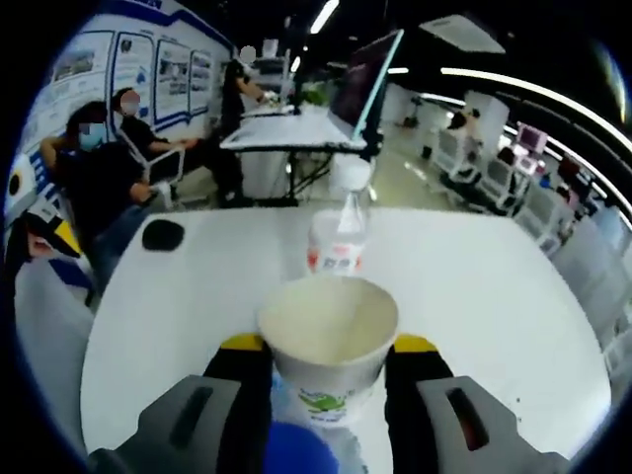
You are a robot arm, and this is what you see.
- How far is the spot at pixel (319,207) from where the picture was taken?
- I'd estimate 441 millimeters.
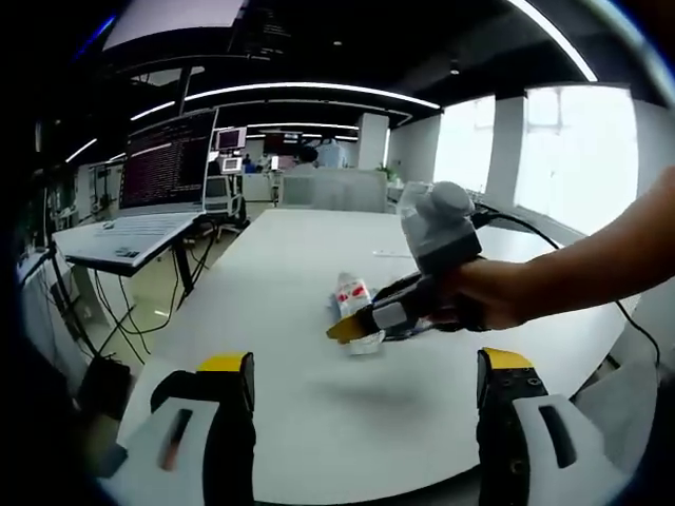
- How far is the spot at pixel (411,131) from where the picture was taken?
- I'd estimate 5069 millimeters.
